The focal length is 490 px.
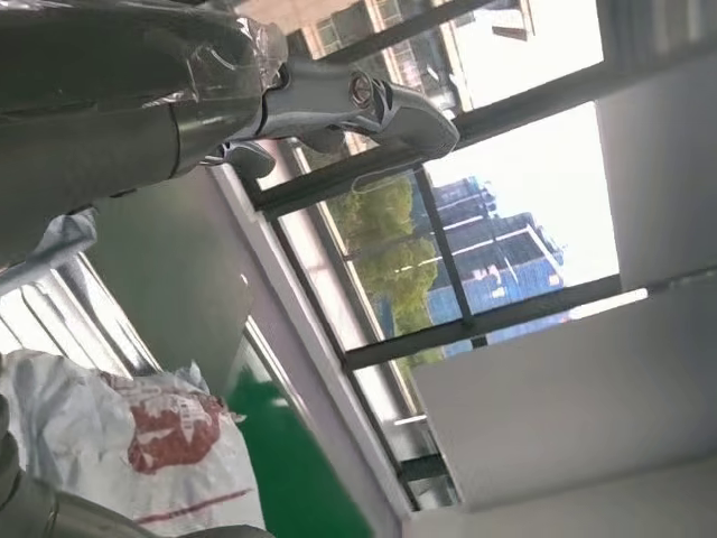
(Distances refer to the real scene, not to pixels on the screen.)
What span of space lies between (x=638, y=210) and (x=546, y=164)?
50.8cm

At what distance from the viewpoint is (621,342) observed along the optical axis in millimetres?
2775

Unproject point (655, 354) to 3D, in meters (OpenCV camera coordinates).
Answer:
(1.634, 0.474, 2.784)

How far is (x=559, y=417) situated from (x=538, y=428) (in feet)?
0.45

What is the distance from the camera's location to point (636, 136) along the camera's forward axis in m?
2.44

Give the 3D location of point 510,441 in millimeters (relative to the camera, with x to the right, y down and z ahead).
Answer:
(905, 1035, 2975)

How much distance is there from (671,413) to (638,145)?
1.55 meters

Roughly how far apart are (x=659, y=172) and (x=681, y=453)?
1679 mm

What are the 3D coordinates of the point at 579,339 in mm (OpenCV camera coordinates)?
(1222, 390, 2782)

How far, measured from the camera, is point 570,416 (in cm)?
290.9

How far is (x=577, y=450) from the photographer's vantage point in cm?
297.1

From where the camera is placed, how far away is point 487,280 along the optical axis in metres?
2.94

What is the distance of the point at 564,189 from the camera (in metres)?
2.76

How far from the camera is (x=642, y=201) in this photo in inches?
100.24

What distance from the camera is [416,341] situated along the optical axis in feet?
9.84

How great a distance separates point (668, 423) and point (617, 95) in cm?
186.8

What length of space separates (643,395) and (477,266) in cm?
117.2

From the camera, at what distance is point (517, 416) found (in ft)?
9.60
